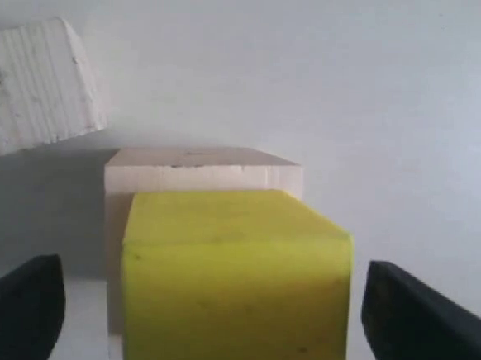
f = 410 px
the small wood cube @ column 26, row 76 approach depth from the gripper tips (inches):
3.0
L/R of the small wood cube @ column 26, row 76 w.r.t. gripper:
left
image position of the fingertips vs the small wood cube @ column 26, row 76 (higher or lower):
lower
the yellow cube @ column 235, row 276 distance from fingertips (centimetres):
2.1
